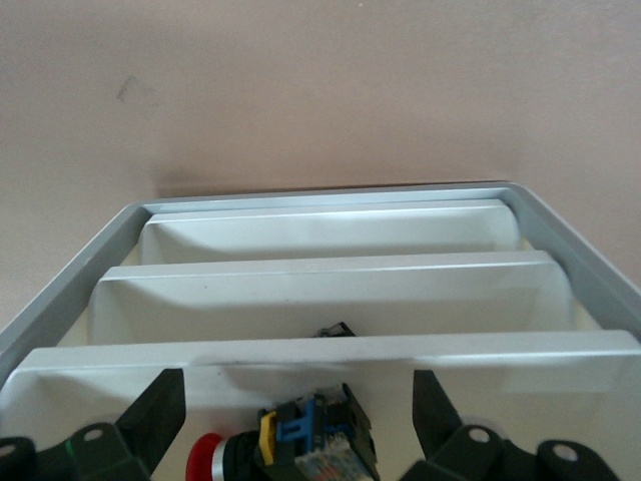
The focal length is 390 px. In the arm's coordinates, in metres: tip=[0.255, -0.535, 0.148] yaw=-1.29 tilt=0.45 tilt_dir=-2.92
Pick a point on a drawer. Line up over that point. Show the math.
Drawer: at (332, 352)
Going straight down, the gripper lands at: (299, 390)
Gap right in the picture ≈ 0.015 m
Gap up in the picture ≈ 0.022 m
Picture right, in the arm's axes = (cos(yaw), sin(yaw)) = (cos(-1.29), sin(-1.29)) = (0.277, -0.961)
Picture up, in the arm's axes = (-sin(yaw), cos(yaw)) = (0.961, 0.277)
Move = gap right * picture right + gap up * picture up = 0.015 * (0.277, -0.961) + 0.022 * (0.961, 0.277) = (0.025, -0.008) m
Target = tip + move = (0.255, -0.535) + (0.025, -0.008) = (0.280, -0.543) m
Distance to move = sqrt(0.025^2 + (-0.008)^2) = 0.026 m
Lined up to begin with (within 0.02 m)? 0.026 >= 0.02, so no
